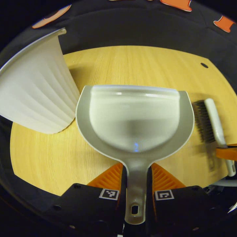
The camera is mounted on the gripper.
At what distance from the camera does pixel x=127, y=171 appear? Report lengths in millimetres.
108 mm

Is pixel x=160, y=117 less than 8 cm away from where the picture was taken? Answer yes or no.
no

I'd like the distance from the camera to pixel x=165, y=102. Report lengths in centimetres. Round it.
17 cm

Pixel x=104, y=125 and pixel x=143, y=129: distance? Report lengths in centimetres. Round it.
6 cm

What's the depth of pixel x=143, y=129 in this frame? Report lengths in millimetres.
161 mm

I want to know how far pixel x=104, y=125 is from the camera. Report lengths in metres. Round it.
0.17 m

